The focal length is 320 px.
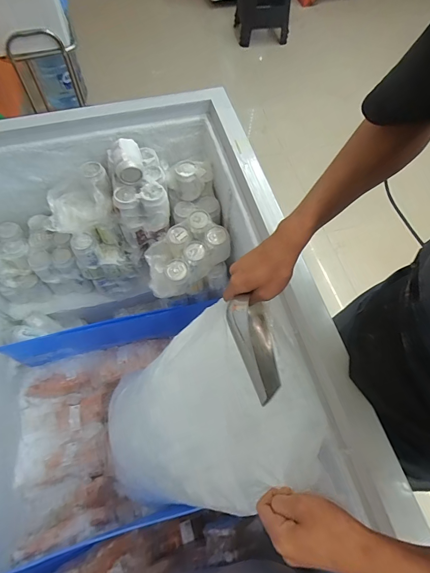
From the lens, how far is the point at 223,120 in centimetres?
77.7

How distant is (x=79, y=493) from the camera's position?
2.850 ft

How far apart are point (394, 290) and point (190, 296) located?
58.1cm

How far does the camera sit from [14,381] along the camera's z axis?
933 millimetres

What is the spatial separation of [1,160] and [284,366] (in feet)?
2.606

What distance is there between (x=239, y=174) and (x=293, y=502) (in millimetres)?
555

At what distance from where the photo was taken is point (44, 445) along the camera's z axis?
0.924 meters

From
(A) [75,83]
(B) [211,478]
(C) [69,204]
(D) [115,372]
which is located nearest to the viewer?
(B) [211,478]

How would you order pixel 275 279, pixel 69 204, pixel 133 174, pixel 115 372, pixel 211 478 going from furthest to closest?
pixel 115 372, pixel 69 204, pixel 133 174, pixel 211 478, pixel 275 279

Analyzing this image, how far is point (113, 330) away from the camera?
0.915 metres

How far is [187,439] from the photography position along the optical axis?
49.2 cm

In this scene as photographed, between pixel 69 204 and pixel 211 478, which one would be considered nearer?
pixel 211 478

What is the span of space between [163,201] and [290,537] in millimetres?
669

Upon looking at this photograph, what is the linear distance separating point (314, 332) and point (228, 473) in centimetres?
25.1

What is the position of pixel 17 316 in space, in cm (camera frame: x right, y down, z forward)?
(-60.6, 8.9, 97.2)

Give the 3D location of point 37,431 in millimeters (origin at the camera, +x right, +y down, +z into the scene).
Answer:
(-512, 416, 929)

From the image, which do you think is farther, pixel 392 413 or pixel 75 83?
pixel 75 83

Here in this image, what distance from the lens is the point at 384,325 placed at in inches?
17.17

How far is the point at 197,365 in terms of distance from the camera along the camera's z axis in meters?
0.514

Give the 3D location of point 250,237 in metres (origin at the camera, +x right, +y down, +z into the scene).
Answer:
(0.075, -0.107, 0.689)

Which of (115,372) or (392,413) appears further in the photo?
(115,372)

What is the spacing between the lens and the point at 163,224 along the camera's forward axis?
82.3 centimetres

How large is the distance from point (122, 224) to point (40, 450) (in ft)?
2.235
